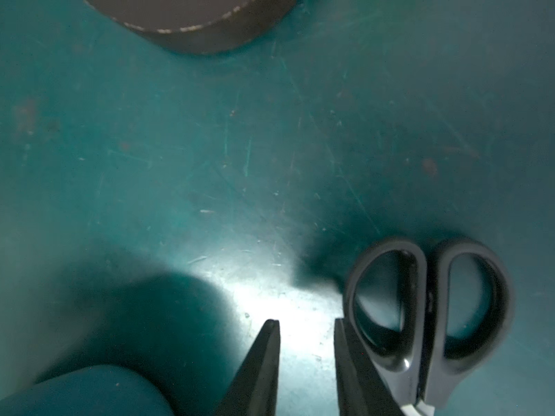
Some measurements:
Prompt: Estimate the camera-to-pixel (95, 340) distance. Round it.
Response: 15 cm.

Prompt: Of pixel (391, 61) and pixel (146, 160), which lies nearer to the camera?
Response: Pixel (391, 61).

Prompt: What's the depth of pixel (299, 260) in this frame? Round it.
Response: 11 cm.

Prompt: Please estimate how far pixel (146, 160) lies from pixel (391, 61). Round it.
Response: 12 cm.

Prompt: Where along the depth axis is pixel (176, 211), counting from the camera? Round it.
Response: 13 cm.

